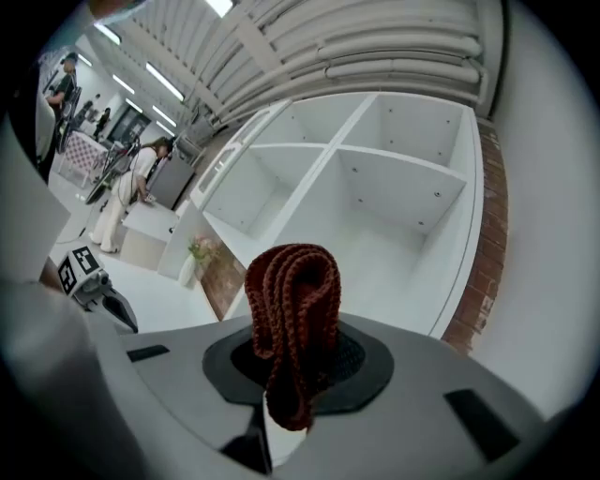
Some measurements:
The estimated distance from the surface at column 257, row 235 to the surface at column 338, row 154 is 49.4 centimetres.
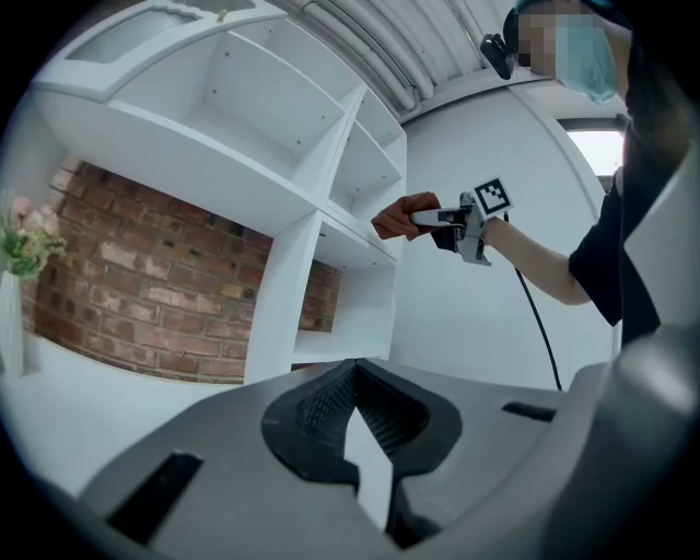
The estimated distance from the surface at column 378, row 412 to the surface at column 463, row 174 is 106.8 centimetres.
